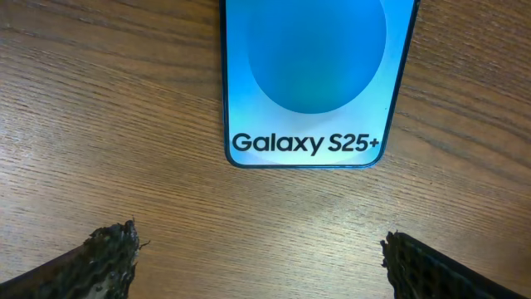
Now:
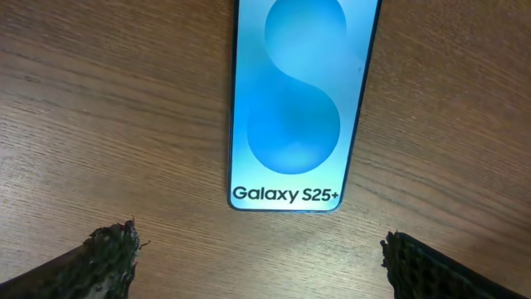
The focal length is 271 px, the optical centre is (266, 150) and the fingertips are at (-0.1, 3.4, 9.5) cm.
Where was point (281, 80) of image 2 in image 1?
out of view
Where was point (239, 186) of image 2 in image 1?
[240, 133]
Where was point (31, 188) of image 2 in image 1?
out of view
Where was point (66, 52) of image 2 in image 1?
out of view
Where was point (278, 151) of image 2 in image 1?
[293, 82]
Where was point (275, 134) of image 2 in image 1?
[288, 54]
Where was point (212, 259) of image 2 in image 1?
[212, 232]
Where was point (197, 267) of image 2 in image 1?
[194, 242]
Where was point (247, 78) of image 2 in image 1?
out of view
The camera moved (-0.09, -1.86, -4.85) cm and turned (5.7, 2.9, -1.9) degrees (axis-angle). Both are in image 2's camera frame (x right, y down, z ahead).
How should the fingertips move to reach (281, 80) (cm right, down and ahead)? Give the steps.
Match in image 1: out of view, so can't triangulate
Depth by eye ≈ 15.0 cm
Right of the camera = (x - centre x) × depth / focal length = (281 - 266) × 15.0 / 271 = 0.8 cm
Down from the camera = (y - centre y) × depth / focal length = (80 - 150) × 15.0 / 271 = -3.9 cm
Offset = (right, down, depth) - fingertips = (0.8, -3.9, 15.0) - (-0.1, 3.4, 9.5) = (0.9, -7.3, 5.5) cm
Between the fingers? no
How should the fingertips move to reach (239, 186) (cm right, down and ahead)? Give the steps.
Match in image 1: (240, 133)
Lens distortion: small
With the camera's turn undone = (240, 133) rotated by (-5.7, -2.9, 1.9) degrees = (226, 159)
Shift in y = 159 - 186 = -27 px
Pixels from centre = 159 - 150 = 9 px
Depth = (focal length × move down - pixels from centre × move ahead) / shift = (271 × (-1.86) - 9 × (-4.85)) / (-27) = (-504.06 - (-43.65)) / (-27) = -460.41 / (-27) = 17.1 cm
Right of the camera = (x - centre x) × depth / focal length = (239 - 266) × 17.1 / 271 = -1.7 cm
Down from the camera = (y - centre y) × depth / focal length = (186 - 150) × 17.1 / 271 = 2.3 cm
Offset = (right, down, depth) - fingertips = (-1.7, 2.3, 17.1) - (-0.1, 3.4, 9.5) = (-1.6, -1.1, 7.6) cm
Between the fingers? no
